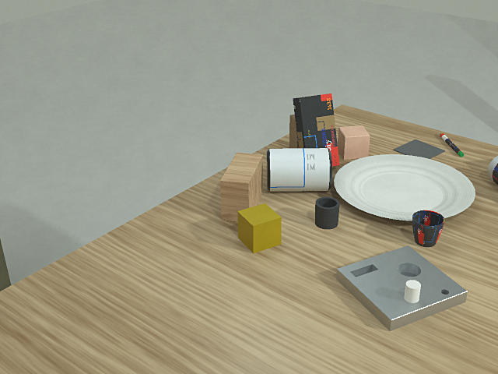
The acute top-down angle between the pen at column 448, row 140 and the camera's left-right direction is 81 degrees.
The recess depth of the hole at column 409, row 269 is 1.6 centimetres.
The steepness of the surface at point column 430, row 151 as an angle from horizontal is 0 degrees.
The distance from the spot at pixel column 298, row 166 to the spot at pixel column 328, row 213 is 11.7 centimetres.
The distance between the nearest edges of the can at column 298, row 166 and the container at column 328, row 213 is 6.0 centimetres.
